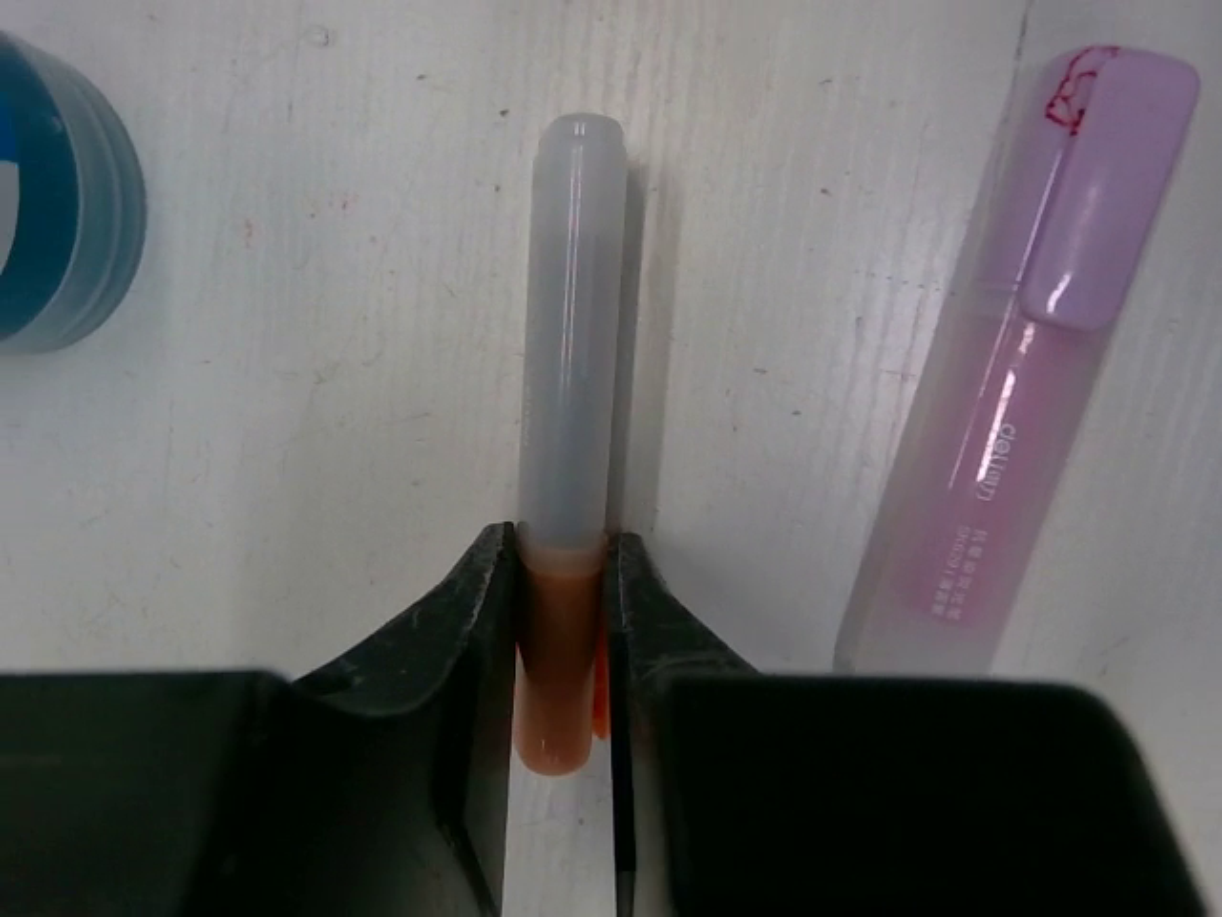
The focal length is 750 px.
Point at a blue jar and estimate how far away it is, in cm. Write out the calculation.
Location: (73, 220)
Opposite edges: (73, 69), (73, 341)
Span in pixels = 341 - 69 = 272 px
Physical span ≈ 5.3 cm
Depth = focal length × physical span / span in pixels = 750 × 5.3 / 272 = 14.6 cm
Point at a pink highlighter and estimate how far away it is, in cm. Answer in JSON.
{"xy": [1016, 358], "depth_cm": 12.6}
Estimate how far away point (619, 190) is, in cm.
12.8
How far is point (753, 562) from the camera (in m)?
0.149
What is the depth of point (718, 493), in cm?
14.8
